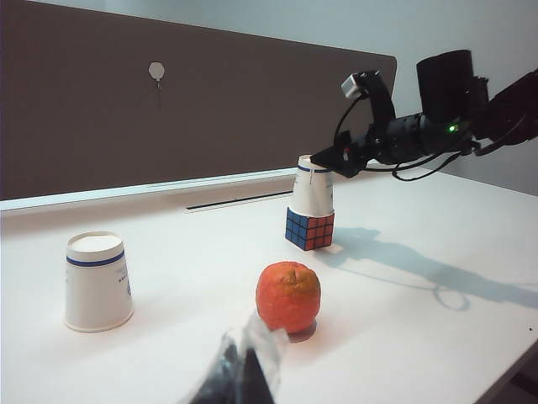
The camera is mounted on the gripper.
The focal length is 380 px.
- object length the cup at <97, 288> (cm): 9.9
- the cup at <97, 288> distance from viewpoint (cm): 37.2
